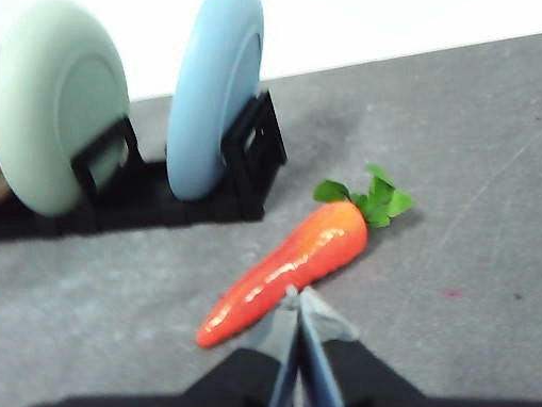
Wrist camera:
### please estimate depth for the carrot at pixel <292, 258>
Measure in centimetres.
32.0 cm

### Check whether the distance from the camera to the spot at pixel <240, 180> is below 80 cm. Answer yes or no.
Yes

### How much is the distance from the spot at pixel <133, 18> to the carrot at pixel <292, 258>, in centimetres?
62.2 cm

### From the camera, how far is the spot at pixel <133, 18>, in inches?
31.2 in

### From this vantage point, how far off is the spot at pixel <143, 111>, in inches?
31.4 in

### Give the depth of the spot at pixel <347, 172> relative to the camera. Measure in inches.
18.2 in

